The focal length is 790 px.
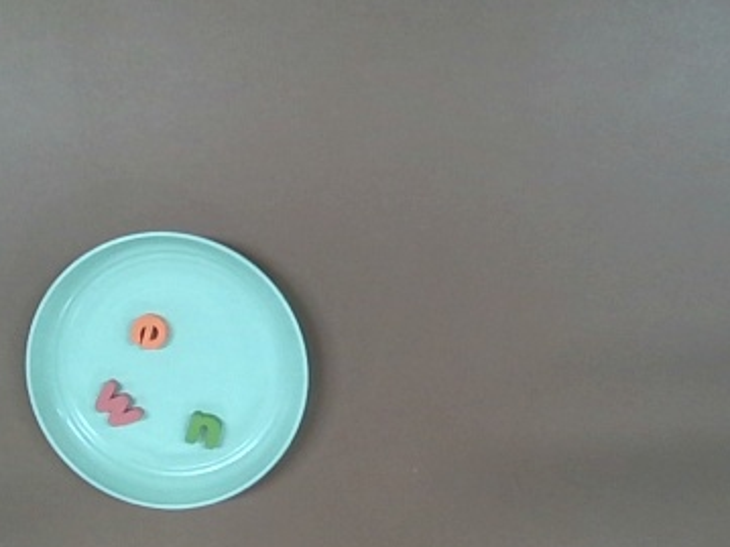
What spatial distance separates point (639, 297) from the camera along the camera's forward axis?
21.91 inches

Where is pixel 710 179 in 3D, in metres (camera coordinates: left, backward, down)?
(-0.228, -0.549, -0.061)

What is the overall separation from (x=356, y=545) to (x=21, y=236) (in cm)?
33.2

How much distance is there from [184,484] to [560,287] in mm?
300

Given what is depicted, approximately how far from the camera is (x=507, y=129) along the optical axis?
54.2cm

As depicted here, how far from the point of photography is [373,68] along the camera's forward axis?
1.756 ft

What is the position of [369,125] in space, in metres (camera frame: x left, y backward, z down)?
(-0.001, -0.539, -0.098)

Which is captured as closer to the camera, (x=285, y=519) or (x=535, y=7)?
(x=535, y=7)

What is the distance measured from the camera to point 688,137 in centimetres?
54.5

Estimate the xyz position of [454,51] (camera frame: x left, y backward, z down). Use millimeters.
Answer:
(-57, -536, -144)

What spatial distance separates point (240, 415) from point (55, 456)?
146mm

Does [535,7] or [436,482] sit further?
[436,482]

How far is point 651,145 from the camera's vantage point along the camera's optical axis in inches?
21.48

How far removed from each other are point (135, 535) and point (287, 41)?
0.373m

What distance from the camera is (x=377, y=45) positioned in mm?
534

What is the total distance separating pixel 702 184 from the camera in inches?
21.61

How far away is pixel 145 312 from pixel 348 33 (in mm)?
233

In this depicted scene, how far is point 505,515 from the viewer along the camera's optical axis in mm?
573

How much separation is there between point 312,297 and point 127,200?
145 millimetres

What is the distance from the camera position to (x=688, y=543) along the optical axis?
57.8cm
